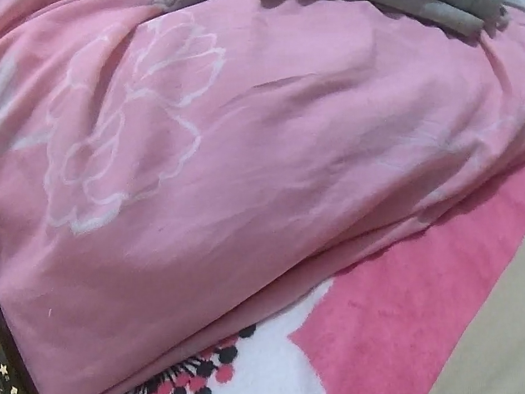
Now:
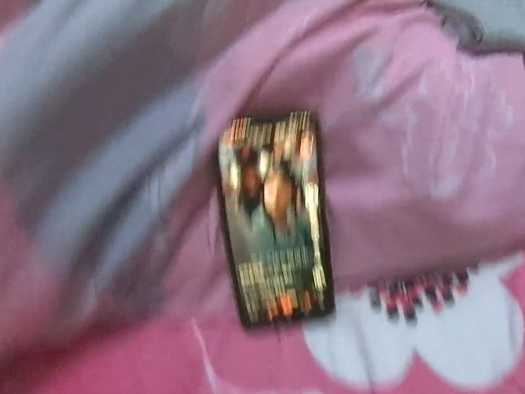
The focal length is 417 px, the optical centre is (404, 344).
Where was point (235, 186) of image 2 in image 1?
out of view
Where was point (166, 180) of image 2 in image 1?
out of view
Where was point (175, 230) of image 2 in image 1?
out of view
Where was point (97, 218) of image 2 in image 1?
out of view
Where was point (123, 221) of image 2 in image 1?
out of view
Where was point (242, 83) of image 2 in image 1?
out of view
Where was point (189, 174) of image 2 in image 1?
out of view
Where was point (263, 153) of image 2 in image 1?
out of view
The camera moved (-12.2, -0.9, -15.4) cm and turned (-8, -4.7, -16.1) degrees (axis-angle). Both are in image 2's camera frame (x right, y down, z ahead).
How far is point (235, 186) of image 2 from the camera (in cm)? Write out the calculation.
Same point in image 1: out of view, so can't triangulate
Depth ≈ 23.2 cm
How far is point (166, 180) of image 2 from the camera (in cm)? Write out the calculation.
Same point in image 1: out of view, so can't triangulate
Depth ≈ 20.5 cm
